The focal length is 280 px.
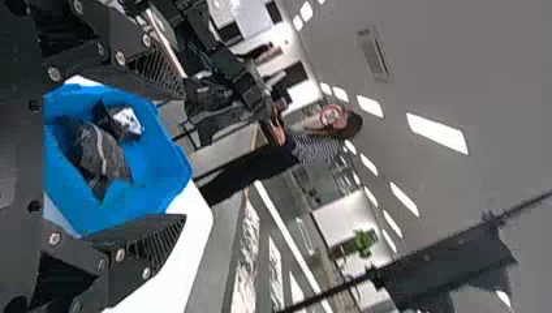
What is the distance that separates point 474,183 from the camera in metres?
3.24

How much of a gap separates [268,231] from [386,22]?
332.4 centimetres

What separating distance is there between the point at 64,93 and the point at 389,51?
3.97 m

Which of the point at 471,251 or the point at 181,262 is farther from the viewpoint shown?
the point at 471,251

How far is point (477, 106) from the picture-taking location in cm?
275.4

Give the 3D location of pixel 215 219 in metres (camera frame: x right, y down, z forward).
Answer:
(-0.632, 0.631, 2.774)

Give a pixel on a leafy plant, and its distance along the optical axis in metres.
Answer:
(362,241), 7.059 metres

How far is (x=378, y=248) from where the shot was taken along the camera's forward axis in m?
7.07

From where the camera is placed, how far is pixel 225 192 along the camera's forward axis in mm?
2167

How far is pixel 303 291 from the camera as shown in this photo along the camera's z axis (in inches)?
182.05

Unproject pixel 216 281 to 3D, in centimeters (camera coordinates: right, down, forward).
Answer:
(-50.9, 101.3, 227.0)

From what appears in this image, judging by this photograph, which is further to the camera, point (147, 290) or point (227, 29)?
point (227, 29)

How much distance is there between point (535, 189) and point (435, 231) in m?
2.23

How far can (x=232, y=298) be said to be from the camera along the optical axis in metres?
2.38

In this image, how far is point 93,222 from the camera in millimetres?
370

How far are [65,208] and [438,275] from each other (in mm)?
1797

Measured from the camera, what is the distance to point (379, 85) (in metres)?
4.33
